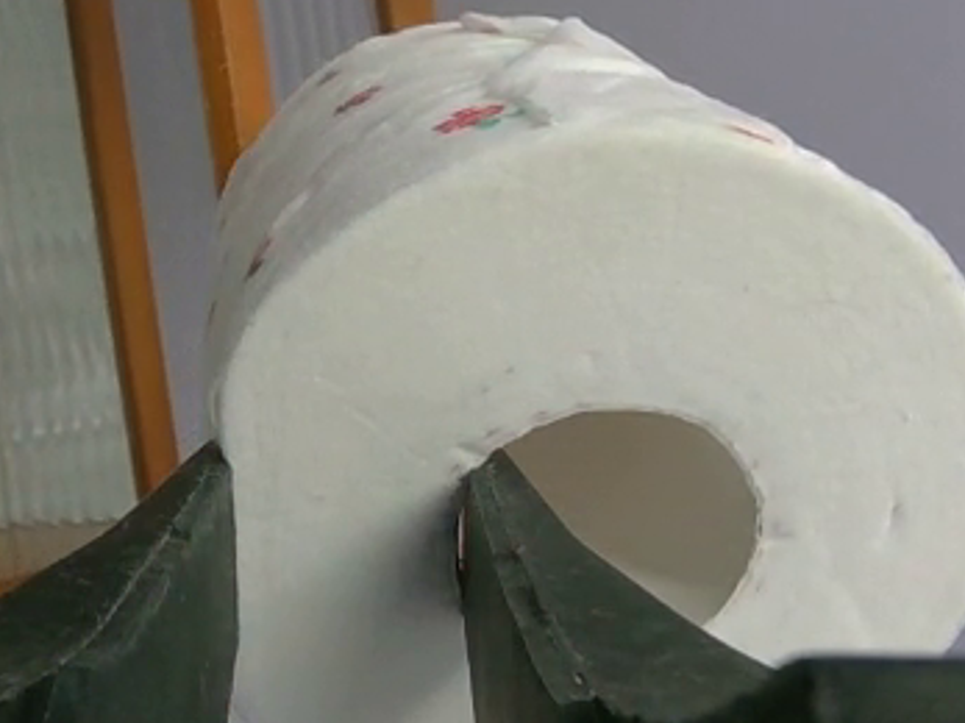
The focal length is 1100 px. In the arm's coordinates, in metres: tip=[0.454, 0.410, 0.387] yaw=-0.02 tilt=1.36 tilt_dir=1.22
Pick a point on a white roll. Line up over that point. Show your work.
White roll: pixel (496, 232)
Going straight down, the gripper lands at: (351, 465)
Gap right in the image ≈ -0.016 m (as if seen from straight overhead; perspective puts the point's pixel right of the landing spot)
Gap up in the image ≈ 0.021 m
Image right, in the arm's axes = (cos(yaw), sin(yaw)) = (cos(-0.02), sin(-0.02)) = (1.000, -0.020)
Image up, in the arm's axes = (-sin(yaw), cos(yaw)) = (0.020, 1.000)
Move = gap right · image right + gap up · image up = -0.016 · (1.000, -0.020) + 0.021 · (0.020, 1.000) = (-0.016, 0.021) m
New position = tip + move = (0.454, 0.410) + (-0.016, 0.021) = (0.438, 0.431) m
Length of the move = √((-0.016)² + 0.021²) = 0.026 m
Lined up before moving (within 0.02 m)? 0.026 ≥ 0.02, so no
